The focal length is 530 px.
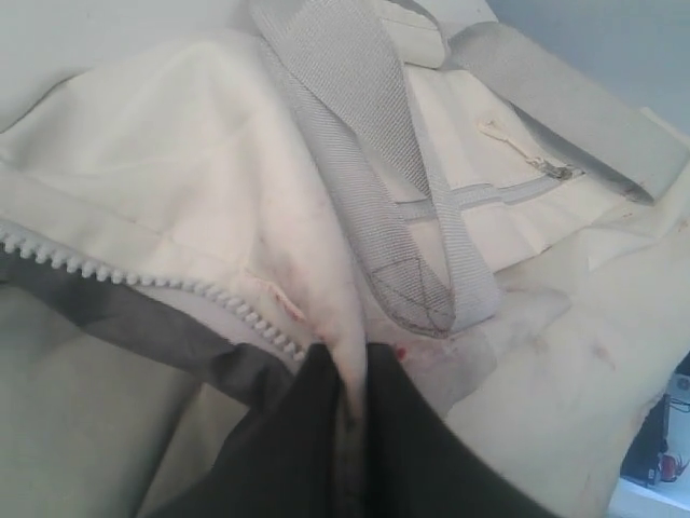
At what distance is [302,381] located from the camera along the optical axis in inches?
3.75

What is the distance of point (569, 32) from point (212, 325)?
1.531ft

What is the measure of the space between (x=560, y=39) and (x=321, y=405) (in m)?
0.504

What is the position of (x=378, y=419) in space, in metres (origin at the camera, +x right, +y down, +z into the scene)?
(0.006, 0.029, 0.085)

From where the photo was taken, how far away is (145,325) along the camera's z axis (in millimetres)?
146

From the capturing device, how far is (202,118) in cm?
16.0

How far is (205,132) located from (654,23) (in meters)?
0.447

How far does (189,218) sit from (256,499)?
0.103m

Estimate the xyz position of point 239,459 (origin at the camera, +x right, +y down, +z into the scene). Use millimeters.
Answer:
(-14, 30, 72)

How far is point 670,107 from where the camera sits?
57.2cm

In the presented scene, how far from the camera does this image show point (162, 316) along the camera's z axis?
0.479 ft

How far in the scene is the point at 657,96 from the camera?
0.556m

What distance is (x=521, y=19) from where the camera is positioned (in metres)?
0.481

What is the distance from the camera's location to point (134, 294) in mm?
145

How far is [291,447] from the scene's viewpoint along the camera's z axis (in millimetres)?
76

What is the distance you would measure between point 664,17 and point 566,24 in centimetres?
7.6

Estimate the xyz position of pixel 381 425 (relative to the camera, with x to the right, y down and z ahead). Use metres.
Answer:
(0.006, 0.030, 0.084)
